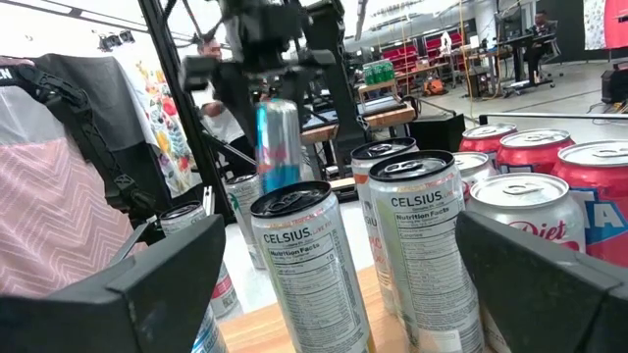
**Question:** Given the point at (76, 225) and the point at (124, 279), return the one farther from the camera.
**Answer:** point at (76, 225)

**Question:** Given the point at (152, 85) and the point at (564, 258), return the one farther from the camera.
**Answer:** point at (152, 85)

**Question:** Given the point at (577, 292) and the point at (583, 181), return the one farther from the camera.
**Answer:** point at (583, 181)

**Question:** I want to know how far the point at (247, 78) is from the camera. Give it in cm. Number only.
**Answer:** 33.9

